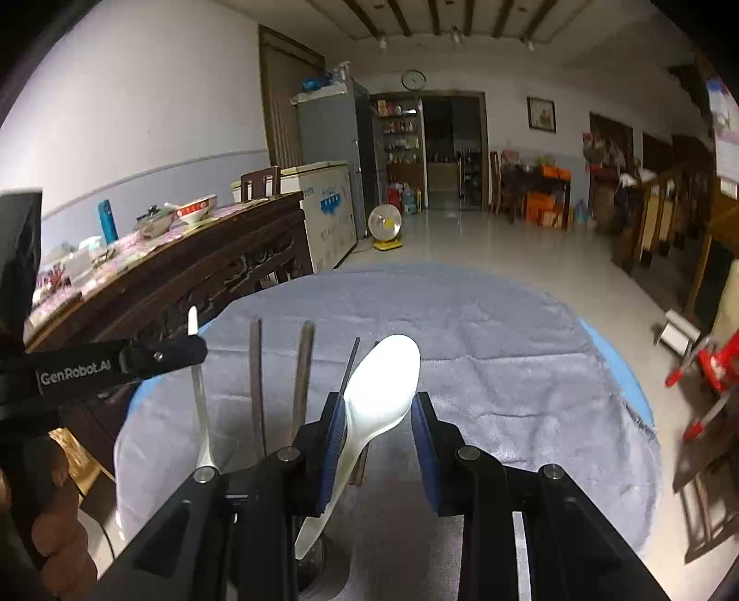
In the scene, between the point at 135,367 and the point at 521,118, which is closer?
the point at 135,367

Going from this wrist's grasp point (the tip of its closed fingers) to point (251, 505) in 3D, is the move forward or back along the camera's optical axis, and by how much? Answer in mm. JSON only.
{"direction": "back", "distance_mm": 73}

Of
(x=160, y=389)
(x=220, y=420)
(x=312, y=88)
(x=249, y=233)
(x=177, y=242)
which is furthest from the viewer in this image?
(x=312, y=88)

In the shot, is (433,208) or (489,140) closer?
(489,140)

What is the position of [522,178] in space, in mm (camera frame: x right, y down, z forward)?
(1995, -1985, 3063)

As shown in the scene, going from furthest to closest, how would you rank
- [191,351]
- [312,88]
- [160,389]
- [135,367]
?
[312,88] → [160,389] → [191,351] → [135,367]

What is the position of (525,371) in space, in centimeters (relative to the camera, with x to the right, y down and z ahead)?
(21.9, 6.6, 36.7)

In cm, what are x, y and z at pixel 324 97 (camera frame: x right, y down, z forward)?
(-48.8, -224.0, 209.2)

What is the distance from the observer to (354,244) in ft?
8.81

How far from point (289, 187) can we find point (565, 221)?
11.955ft

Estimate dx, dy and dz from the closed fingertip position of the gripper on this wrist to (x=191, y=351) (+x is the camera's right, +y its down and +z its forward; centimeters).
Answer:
(-12.2, -2.0, 3.0)

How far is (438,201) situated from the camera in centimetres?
449.3

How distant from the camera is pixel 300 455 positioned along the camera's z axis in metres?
0.08

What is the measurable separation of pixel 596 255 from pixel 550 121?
2.32 metres

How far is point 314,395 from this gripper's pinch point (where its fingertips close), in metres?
0.26

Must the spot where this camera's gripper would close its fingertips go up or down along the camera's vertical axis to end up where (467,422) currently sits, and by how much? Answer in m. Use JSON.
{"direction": "down", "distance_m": 0.078}

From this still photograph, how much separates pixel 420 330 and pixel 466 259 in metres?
2.10

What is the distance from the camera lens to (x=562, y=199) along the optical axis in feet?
10.16

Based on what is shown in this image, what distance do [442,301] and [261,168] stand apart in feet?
7.16

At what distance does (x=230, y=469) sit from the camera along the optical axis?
0.27 m

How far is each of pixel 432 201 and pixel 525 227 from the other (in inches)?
72.13

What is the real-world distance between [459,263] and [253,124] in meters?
2.11

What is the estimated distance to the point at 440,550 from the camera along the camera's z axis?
19.1 cm

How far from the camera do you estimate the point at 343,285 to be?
0.65 metres

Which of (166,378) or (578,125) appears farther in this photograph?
(578,125)

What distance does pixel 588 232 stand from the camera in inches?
124.87

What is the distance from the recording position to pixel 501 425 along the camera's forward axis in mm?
299
